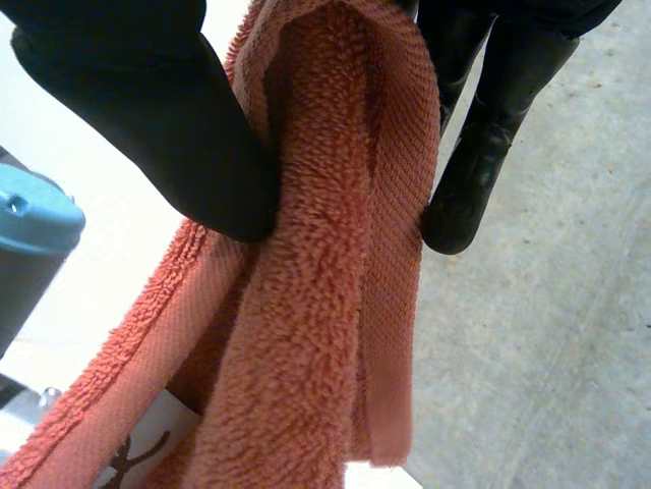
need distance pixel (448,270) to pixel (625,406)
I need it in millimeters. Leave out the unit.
349
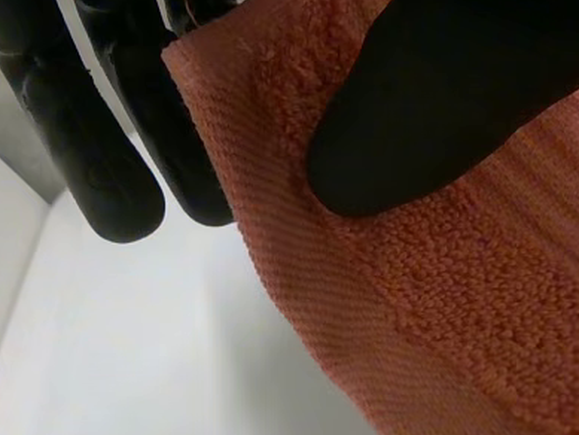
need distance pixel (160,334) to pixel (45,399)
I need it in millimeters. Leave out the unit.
76
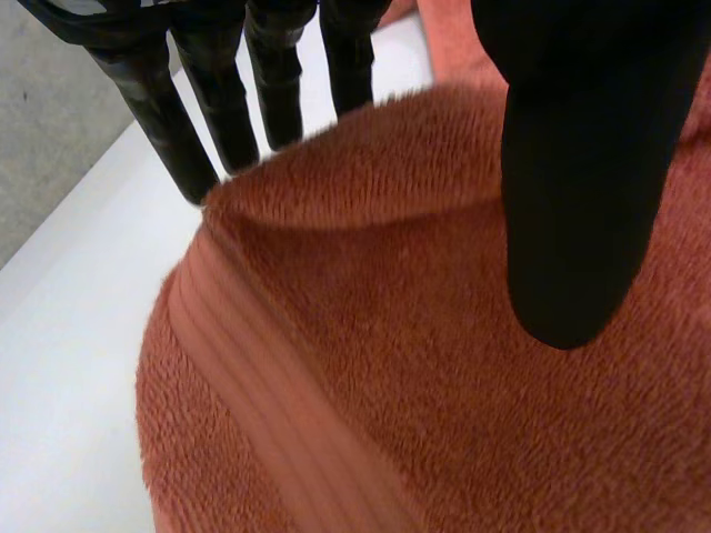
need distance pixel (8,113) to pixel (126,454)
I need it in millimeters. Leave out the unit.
471
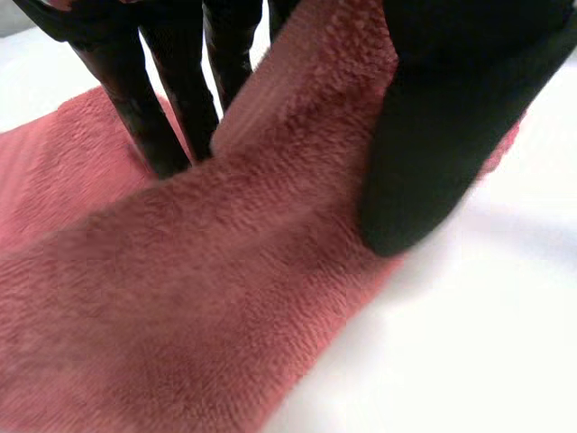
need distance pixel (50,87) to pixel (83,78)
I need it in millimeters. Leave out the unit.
41
